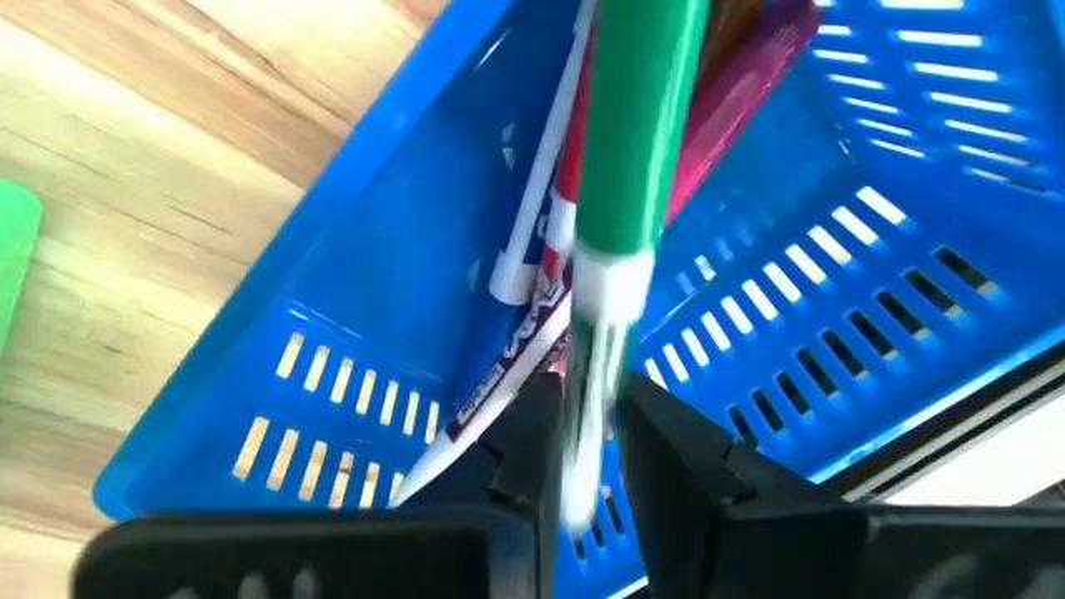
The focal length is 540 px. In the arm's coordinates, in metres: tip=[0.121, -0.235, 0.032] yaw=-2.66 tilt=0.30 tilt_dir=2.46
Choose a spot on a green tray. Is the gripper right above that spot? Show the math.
Green tray: at (20, 205)
Going straight down, the gripper lands at: (566, 280)
Gap right in the picture ≈ -0.114 m
Gap up in the picture ≈ 0.030 m
Picture right, in the arm's axes = (cos(yaw), sin(yaw)) = (cos(-2.66), sin(-2.66)) = (-0.886, -0.463)
Picture up, in the arm's axes = (-sin(yaw), cos(yaw)) = (0.463, -0.886)
Move = gap right · picture right + gap up · picture up = -0.114 · (-0.886, -0.463) + 0.030 · (0.463, -0.886) = (0.115, 0.026) m
New position = tip + move = (0.121, -0.235) + (0.115, 0.026) = (0.236, -0.209) m
Distance to move = √(0.115² + 0.026²) = 0.118 m
Lined up (within 0.02 m)? 0.118 ≥ 0.02, so no
